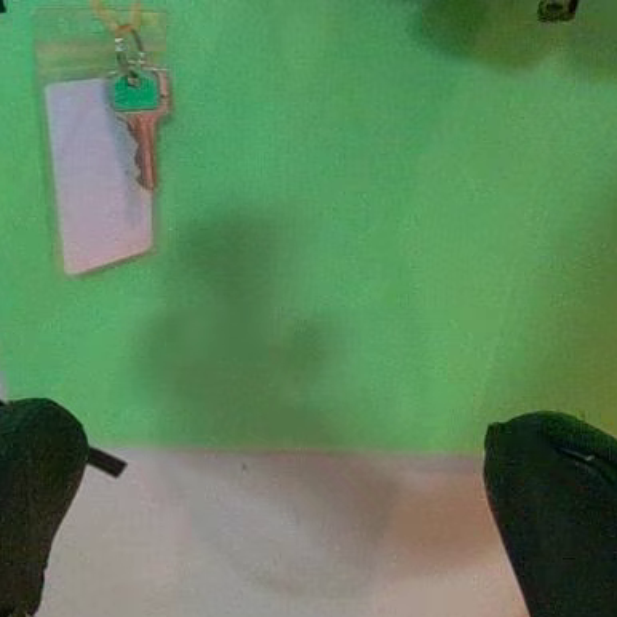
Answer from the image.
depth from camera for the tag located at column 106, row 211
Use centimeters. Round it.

Roughly 29 centimeters.

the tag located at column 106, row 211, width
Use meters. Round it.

It's about 0.04 meters across.

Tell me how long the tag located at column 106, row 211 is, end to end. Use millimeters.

Around 77 millimeters, longest side.

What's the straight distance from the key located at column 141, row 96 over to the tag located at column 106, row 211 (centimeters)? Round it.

Close to 5 centimeters.

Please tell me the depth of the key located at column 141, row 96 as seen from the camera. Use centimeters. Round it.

Depth: 27 centimeters.

